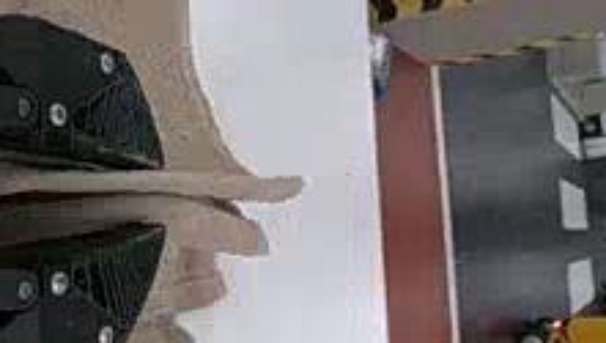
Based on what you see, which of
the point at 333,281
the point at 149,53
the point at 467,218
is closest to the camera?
the point at 149,53

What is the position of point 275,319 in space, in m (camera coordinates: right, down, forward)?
(-0.017, 0.094, 0.379)

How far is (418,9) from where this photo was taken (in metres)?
2.265

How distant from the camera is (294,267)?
40.3 centimetres

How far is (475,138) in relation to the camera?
3.883m

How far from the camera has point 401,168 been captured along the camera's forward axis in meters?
2.873

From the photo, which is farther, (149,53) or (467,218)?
(467,218)

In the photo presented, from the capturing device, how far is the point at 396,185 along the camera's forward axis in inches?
110.10

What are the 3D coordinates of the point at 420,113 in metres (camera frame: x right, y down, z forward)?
(0.629, -0.304, 3.122)

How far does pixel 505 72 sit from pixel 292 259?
4.769m

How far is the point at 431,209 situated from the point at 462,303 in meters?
0.600

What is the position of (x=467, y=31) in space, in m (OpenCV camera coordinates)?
(0.702, -0.594, 2.492)

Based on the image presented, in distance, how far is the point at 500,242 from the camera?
404.1 cm

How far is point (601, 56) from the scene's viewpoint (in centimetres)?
696.8

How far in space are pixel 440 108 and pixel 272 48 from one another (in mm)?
3056

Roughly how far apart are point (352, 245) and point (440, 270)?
2805mm

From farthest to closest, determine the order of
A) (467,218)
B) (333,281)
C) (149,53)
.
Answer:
(467,218) > (333,281) > (149,53)

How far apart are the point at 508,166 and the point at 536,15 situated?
7.605ft

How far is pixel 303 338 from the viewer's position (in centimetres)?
40.1

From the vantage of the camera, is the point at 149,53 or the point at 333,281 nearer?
the point at 149,53

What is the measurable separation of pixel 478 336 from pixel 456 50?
174.5 cm

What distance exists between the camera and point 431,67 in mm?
3228
